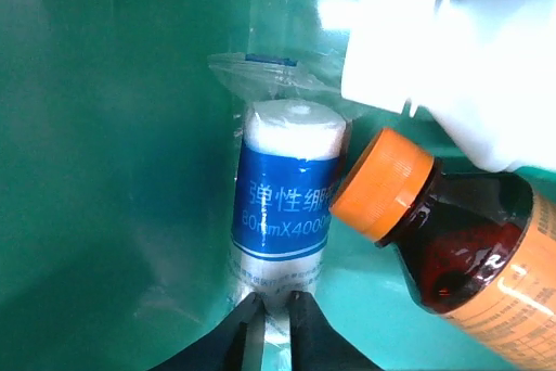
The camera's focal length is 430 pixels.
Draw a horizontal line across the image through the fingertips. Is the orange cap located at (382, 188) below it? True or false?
false
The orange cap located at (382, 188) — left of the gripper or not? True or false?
false
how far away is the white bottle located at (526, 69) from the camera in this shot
3.2 in
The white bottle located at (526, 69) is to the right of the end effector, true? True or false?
true
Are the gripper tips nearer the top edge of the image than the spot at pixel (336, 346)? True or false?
true
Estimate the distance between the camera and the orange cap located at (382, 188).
4.2 in
